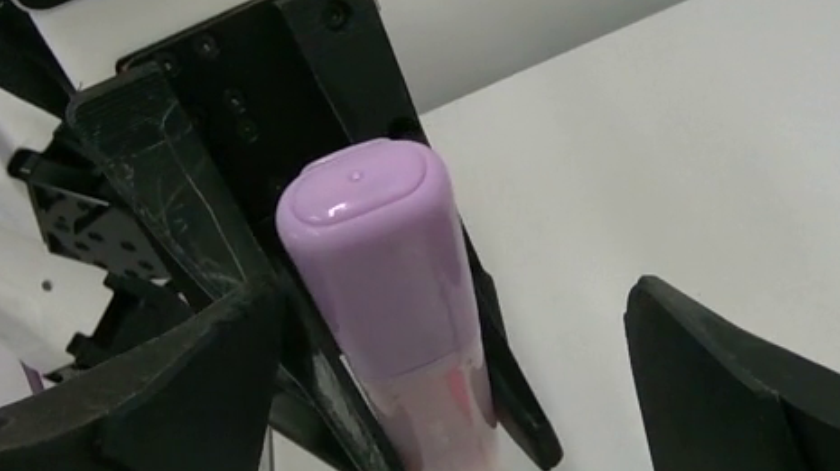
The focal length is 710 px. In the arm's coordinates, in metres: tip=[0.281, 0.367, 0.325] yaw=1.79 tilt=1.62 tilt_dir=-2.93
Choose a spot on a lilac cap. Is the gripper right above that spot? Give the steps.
Lilac cap: at (369, 222)
Going straight down, the gripper lands at: (473, 328)
Error right in the picture: about 0.006 m, ignoring height (the point only appears left of the landing spot because of the viewpoint)
Error up in the picture: about -0.025 m, ignoring height (the point only appears above the landing spot because of the viewpoint)
Picture right, in the arm's axes = (cos(yaw), sin(yaw)) = (cos(1.79), sin(1.79)) = (-0.217, 0.976)
Picture up, in the arm's axes = (-sin(yaw), cos(yaw)) = (-0.976, -0.217)
Move = error right * picture right + error up * picture up = 0.006 * (-0.217, 0.976) + (-0.025) * (-0.976, -0.217) = (0.023, 0.011) m
New position = tip + move = (0.281, 0.367) + (0.023, 0.011) = (0.304, 0.378) m
Distance to move = sqrt(0.023^2 + 0.011^2) = 0.025 m
Lined up (within 0.02 m)? 0.025 >= 0.02, so no
